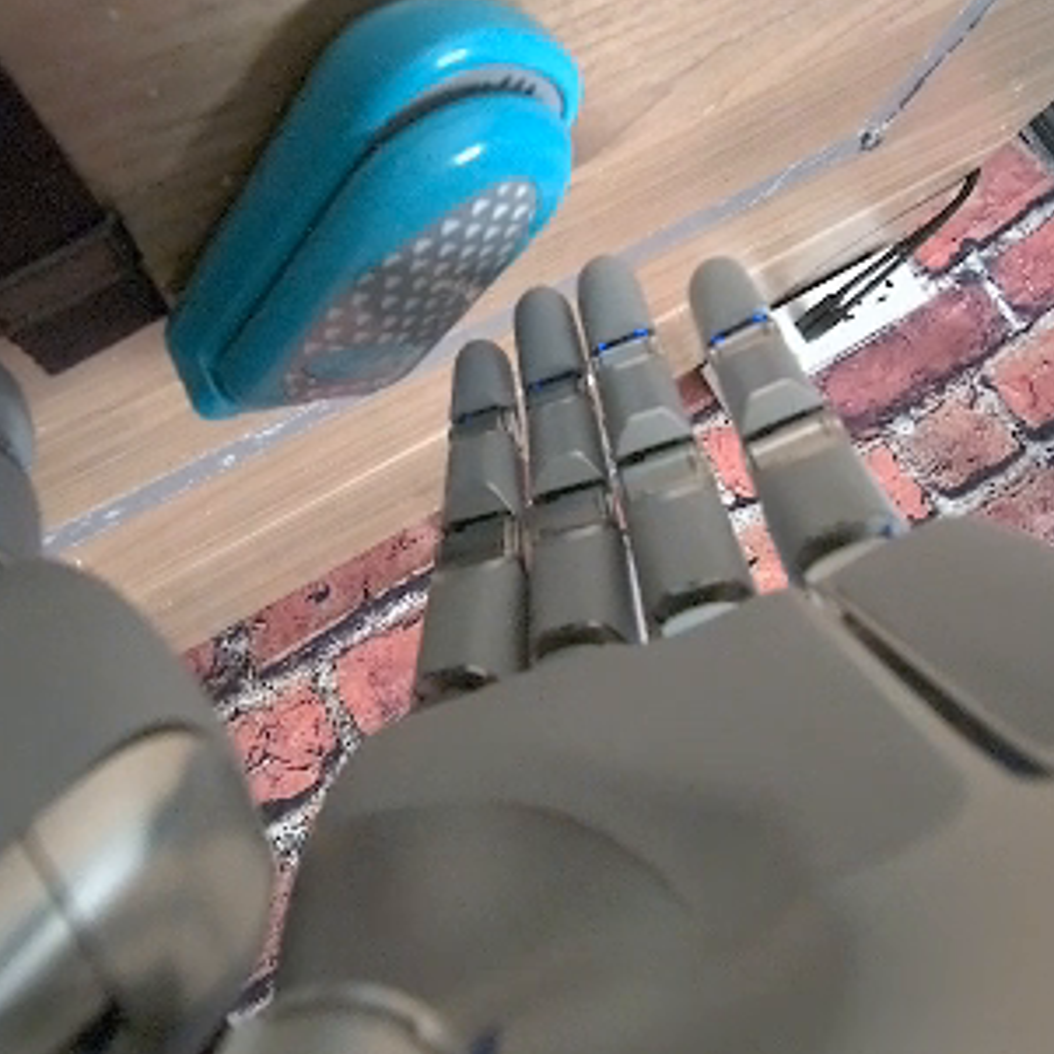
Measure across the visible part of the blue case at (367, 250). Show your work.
Physical size ≈ 7.6 cm
Edge pixels: (273, 406), (514, 8)
Size in the image = sqrt((514 - 273)^2 + (406 - 8)^2) = 465 px
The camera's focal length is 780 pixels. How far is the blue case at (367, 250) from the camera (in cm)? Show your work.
Distance from the camera = focal length * physical size / size in the image = 780 * 7.6 / 465 = 12.7 cm
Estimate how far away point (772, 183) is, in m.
0.307
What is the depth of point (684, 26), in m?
0.174
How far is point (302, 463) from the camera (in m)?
0.295
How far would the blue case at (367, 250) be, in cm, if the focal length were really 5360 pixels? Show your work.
Distance from the camera = focal length * physical size / size in the image = 5360 * 7.6 / 465 = 87.6 cm
